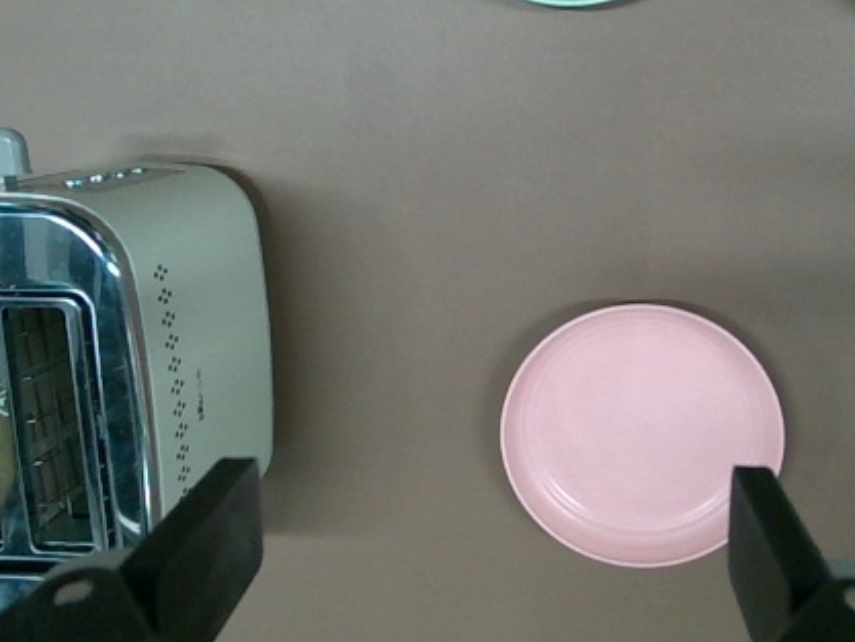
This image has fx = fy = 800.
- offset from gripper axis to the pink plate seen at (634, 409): right: 2.9 inches / down: 4.7 inches
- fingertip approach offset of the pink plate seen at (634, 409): 15.8 inches
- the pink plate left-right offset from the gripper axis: right: 2.9 inches
